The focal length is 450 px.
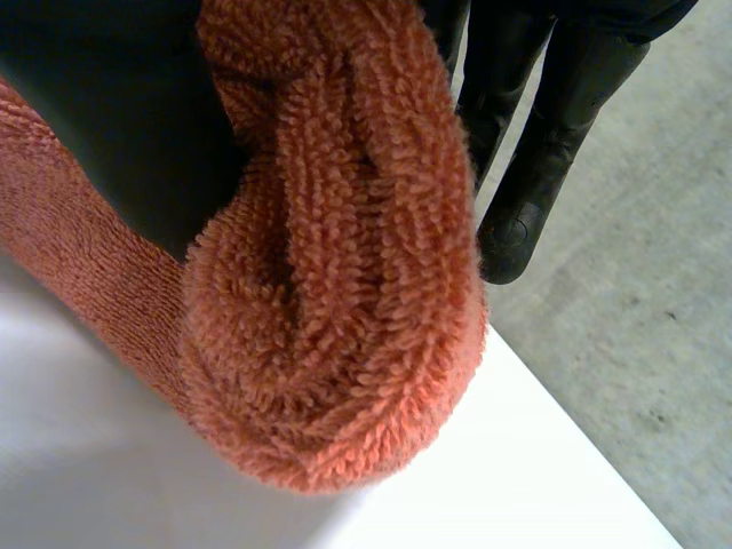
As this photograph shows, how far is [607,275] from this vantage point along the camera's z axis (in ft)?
1.829

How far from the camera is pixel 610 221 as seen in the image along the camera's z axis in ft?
1.856

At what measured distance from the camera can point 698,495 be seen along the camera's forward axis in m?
0.477

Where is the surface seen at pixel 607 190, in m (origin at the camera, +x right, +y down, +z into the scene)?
(0.315, -0.103, 0.573)

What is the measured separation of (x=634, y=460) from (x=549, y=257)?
258 millimetres

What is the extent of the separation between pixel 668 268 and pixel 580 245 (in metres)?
0.100

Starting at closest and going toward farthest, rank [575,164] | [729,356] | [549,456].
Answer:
[549,456]
[729,356]
[575,164]

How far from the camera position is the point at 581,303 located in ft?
1.865

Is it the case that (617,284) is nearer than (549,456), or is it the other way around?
(549,456)

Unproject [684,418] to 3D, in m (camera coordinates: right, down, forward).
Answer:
(0.357, 0.163, 0.493)

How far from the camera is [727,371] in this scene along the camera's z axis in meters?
0.480

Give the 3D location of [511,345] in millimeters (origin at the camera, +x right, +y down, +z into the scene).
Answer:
(202, 101, 606)

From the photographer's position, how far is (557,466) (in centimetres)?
36.4

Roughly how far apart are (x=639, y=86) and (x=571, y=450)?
18.06 inches

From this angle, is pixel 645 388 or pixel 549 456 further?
pixel 645 388

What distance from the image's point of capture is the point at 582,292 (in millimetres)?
570

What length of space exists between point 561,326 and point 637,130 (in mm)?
266

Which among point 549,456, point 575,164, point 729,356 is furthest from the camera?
point 575,164

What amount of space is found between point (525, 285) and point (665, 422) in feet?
0.725

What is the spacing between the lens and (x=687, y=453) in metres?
0.486

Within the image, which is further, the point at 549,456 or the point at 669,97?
the point at 669,97

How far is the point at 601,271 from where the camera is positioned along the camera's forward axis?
0.562 meters

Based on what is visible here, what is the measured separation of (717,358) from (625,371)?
0.091 meters
